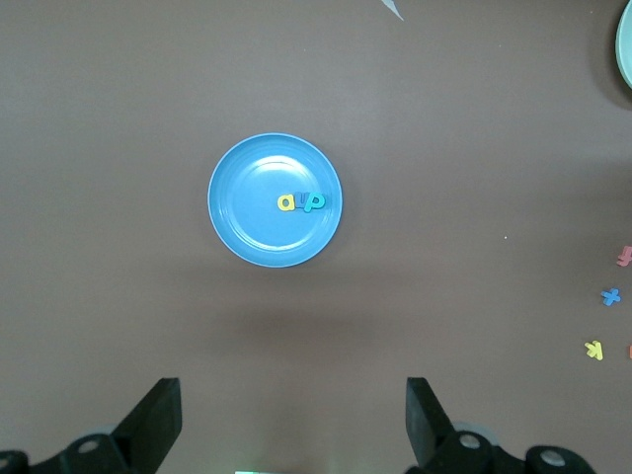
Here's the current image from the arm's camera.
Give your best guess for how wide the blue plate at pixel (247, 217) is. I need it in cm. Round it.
20 cm.

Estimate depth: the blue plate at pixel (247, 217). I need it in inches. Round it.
23 in.

